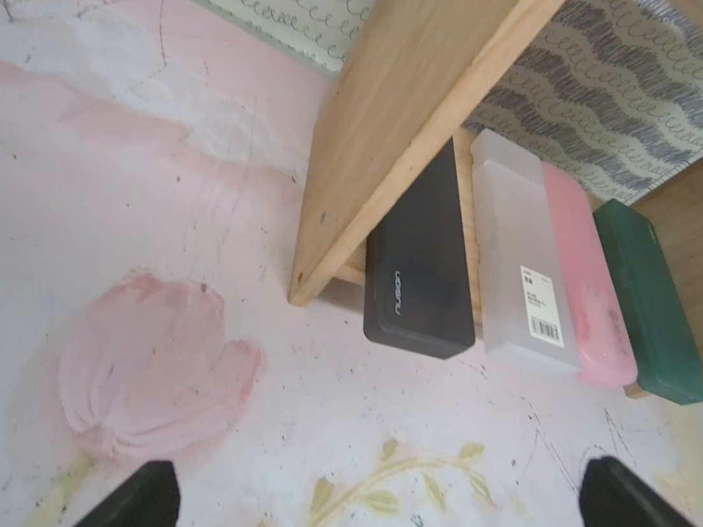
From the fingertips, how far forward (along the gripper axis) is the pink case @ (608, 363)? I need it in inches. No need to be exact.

8 inches

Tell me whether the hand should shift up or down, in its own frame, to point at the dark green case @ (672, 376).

Down

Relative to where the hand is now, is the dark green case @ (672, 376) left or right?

Right

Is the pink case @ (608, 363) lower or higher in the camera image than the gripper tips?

Higher

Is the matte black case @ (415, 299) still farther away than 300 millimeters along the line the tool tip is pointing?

No

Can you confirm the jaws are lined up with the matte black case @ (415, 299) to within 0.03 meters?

No

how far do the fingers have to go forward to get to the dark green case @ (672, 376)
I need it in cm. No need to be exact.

22 centimeters

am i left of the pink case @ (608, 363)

Yes

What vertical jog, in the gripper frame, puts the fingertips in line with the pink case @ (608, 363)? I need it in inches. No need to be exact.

Down by 6 inches

